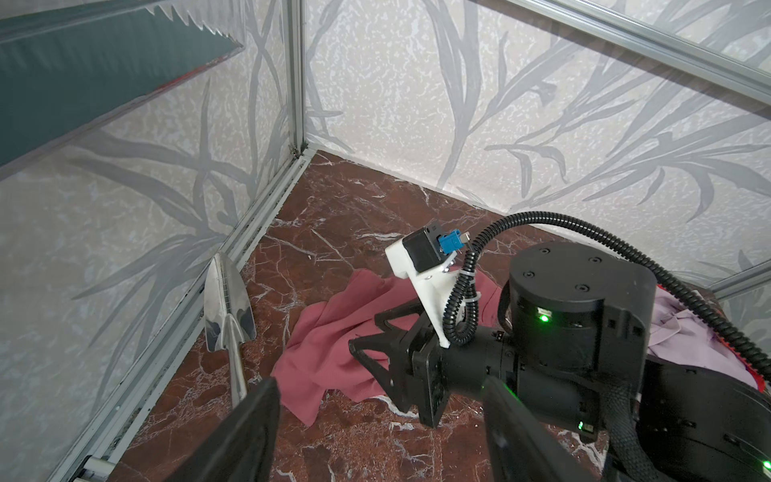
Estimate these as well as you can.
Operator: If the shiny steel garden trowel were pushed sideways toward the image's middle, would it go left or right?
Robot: right
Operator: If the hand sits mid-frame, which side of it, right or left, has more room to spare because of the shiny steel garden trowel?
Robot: right
